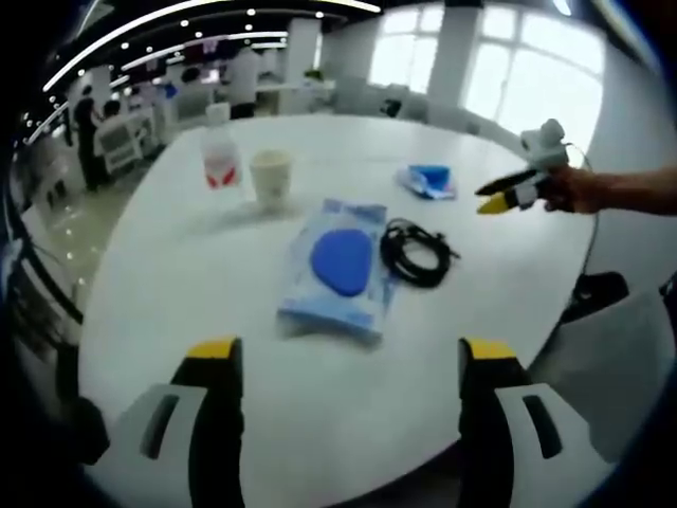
What's the as-the-crow-flies distance from the spot at pixel (x=469, y=105) to the spot at pixel (x=384, y=69)? Roughly is fine. Use a full sentence. In the real scene, the spot at pixel (x=469, y=105) and the spot at pixel (x=384, y=69) are separated by 190 cm, point to point.
Is the spot at pixel (x=270, y=277) nearer the camera than the spot at pixel (x=421, y=151), or is it the reverse? Use a full sentence. Looking at the spot at pixel (x=270, y=277) and the spot at pixel (x=421, y=151), the camera sits closer to the spot at pixel (x=270, y=277).
Which of the spot at pixel (x=475, y=311) and the spot at pixel (x=469, y=105) is the camera farther from? Use a full sentence. Of the spot at pixel (x=475, y=311) and the spot at pixel (x=469, y=105), the one farther from the camera is the spot at pixel (x=469, y=105).
